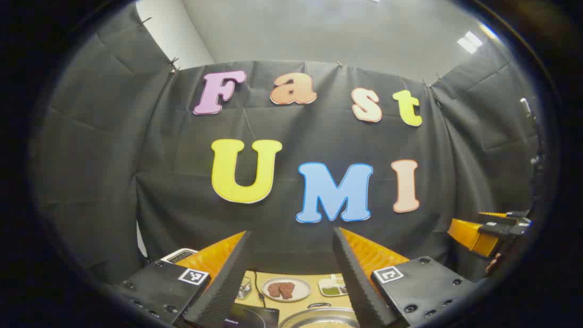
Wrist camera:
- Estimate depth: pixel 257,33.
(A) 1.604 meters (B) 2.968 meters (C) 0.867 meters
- A
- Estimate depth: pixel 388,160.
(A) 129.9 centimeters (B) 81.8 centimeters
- B
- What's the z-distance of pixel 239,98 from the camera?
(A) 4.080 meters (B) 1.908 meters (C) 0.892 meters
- C
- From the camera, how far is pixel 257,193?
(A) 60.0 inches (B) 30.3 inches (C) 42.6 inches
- B
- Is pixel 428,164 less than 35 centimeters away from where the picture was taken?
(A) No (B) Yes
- A
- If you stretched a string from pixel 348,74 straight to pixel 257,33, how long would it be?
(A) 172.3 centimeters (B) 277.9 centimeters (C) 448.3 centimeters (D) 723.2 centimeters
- A
